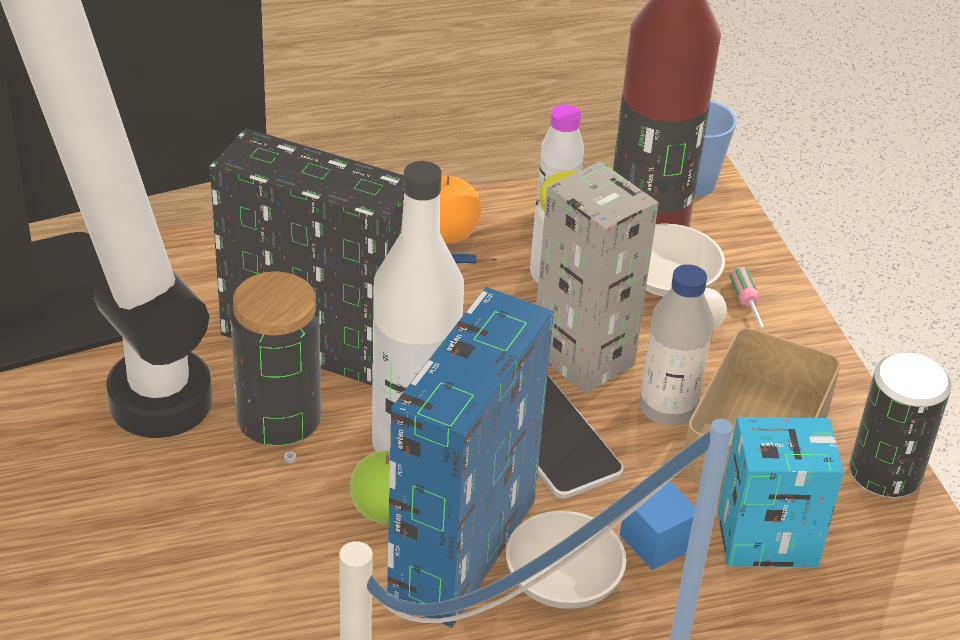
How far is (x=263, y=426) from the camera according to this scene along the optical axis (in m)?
1.548

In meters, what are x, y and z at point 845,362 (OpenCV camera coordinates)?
(0.354, 0.041, 1.692)

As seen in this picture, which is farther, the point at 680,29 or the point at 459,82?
the point at 459,82

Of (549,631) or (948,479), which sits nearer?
(549,631)

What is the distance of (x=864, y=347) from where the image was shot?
313.7 centimetres

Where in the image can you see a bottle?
(677,349)

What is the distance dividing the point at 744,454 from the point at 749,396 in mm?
226

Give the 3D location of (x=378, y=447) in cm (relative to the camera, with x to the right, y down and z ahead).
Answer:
(-9.1, 11.4, 156.2)

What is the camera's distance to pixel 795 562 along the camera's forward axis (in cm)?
148.8

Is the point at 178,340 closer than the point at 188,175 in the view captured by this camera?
Yes

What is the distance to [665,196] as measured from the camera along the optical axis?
177.4 centimetres

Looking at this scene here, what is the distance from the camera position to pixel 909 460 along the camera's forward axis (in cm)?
152.3

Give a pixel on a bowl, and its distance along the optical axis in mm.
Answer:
[576, 575], 1469 mm

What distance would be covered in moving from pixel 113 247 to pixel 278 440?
242mm

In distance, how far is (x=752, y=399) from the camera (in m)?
1.642

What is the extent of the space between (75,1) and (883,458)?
78.1 centimetres

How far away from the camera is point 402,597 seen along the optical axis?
1431mm

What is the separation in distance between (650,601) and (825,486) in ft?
0.572

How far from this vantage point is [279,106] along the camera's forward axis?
2021 millimetres
